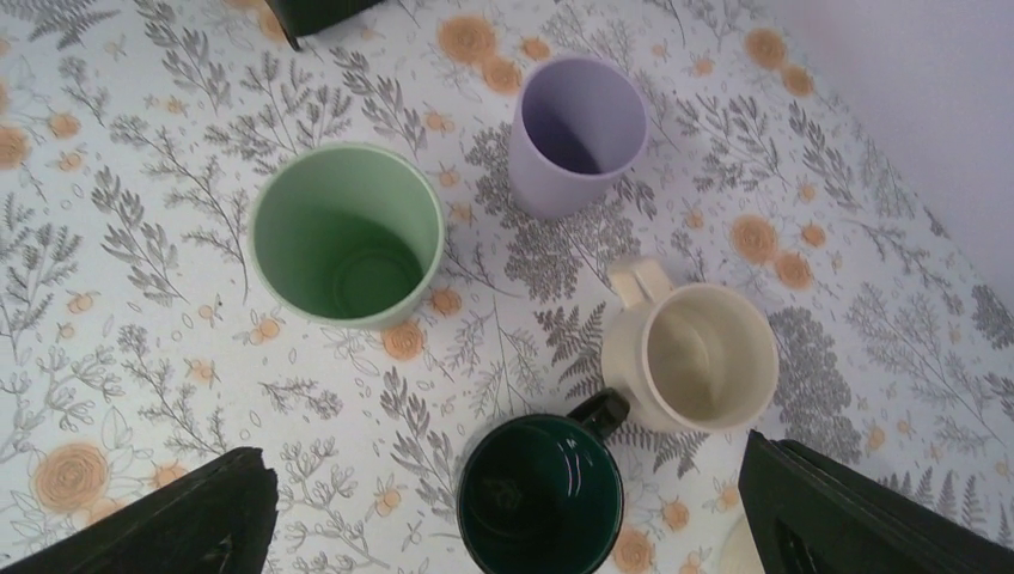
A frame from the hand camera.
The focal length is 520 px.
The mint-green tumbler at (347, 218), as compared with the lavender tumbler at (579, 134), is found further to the left in the image.
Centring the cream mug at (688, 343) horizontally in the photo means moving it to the left.
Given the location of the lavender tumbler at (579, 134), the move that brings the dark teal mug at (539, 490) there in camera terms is 2.9 cm right, 24.3 cm up and 1.7 cm forward.
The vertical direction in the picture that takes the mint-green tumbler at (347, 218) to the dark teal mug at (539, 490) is down.
